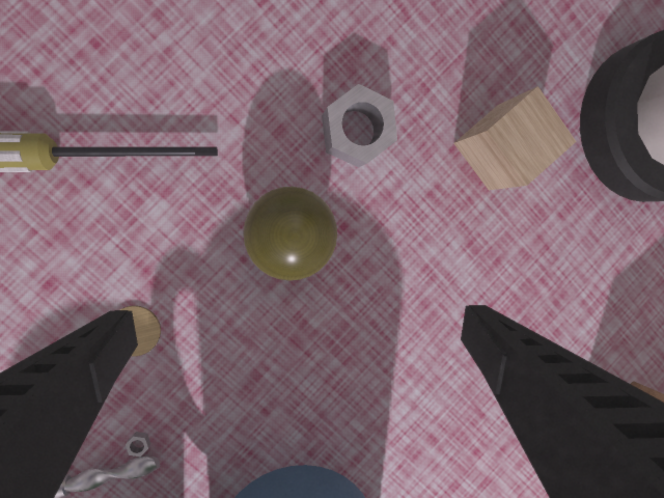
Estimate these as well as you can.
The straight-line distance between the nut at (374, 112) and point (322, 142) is 3cm.
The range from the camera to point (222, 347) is 21cm.
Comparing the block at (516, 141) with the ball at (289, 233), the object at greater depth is the block.
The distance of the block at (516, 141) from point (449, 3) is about 8cm.
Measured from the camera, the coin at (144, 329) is 20cm away.
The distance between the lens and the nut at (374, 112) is 21cm.
